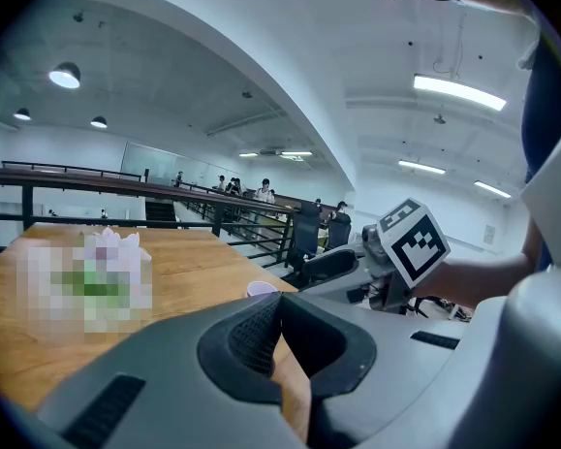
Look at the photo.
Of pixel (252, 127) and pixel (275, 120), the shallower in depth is pixel (275, 120).
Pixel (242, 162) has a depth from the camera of 5.8 m.
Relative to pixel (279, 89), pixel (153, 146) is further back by 2.6 m.
